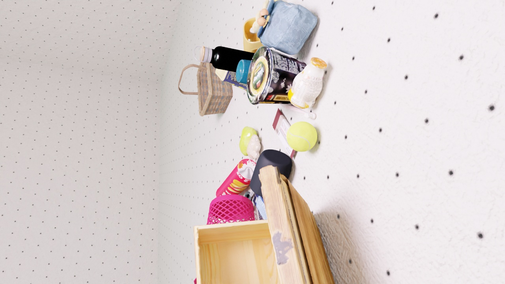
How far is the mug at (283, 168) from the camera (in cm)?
89.0
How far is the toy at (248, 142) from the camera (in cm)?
108.1
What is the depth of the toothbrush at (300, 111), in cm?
86.9
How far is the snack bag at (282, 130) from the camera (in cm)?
90.8
